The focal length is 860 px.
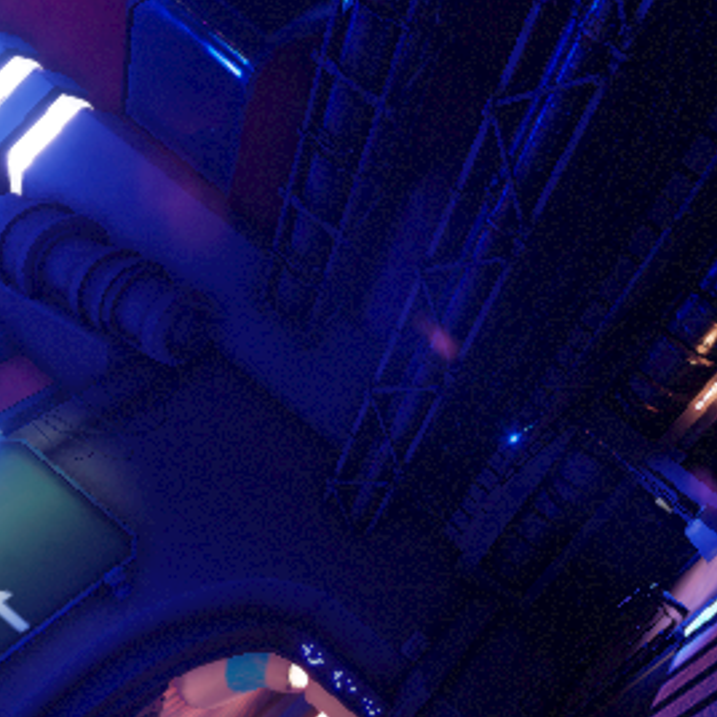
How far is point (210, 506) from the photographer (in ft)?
97.7

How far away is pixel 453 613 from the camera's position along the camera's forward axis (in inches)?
1143

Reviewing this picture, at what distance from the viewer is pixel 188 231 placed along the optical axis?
34.5 meters

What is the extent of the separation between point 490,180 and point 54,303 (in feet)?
57.3

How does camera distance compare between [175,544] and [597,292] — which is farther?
[175,544]

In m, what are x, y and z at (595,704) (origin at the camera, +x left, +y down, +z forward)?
(-6.58, 9.67, 22.52)

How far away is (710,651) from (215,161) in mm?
25610

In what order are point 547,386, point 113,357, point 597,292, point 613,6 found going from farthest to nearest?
point 113,357 > point 547,386 > point 597,292 > point 613,6

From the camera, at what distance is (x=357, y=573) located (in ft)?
96.1

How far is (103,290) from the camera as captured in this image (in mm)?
29942

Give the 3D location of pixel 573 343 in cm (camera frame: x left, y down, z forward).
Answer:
(-572, -38, 2189)

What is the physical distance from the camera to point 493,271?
2104 centimetres

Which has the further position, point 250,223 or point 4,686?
point 250,223

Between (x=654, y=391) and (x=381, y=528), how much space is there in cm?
1273

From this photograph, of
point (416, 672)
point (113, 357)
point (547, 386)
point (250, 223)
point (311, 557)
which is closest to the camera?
point (547, 386)

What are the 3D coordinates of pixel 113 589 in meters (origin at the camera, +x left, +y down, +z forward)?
(6.75, 6.81, 26.86)

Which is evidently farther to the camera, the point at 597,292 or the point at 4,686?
the point at 4,686

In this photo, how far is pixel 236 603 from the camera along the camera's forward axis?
97.2 ft

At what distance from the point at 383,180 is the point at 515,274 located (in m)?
7.91

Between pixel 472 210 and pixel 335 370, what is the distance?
27.6ft

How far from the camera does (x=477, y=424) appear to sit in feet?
83.8

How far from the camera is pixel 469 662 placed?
27.5 m

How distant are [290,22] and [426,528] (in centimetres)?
1863
